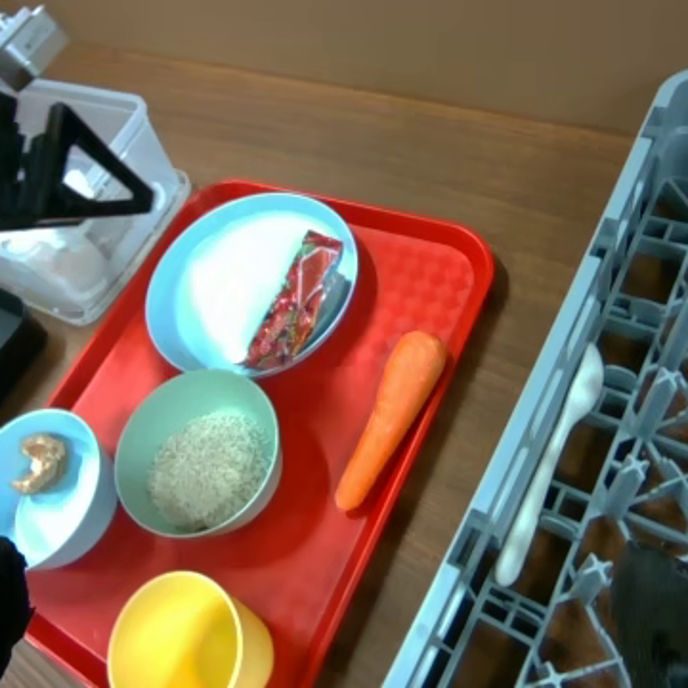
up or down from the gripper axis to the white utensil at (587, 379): down
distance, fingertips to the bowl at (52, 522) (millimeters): 427
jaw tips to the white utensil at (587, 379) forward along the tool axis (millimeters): 260
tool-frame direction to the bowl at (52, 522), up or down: down
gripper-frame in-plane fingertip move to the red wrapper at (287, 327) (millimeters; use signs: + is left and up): (25, -115)
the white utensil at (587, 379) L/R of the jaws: right
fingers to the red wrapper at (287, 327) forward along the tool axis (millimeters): 363
